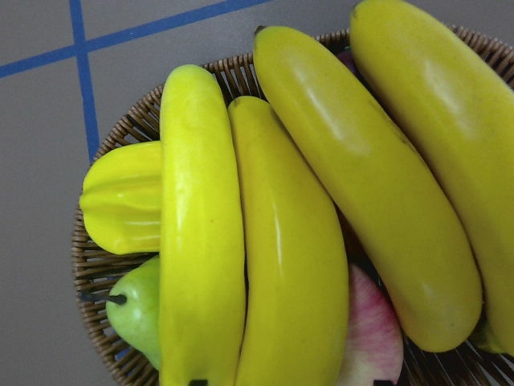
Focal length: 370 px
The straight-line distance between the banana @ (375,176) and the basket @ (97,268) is 7 inches.
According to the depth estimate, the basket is 9 inches from the camera.
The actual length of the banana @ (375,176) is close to 6 inches.
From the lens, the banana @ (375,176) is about 6 inches away.
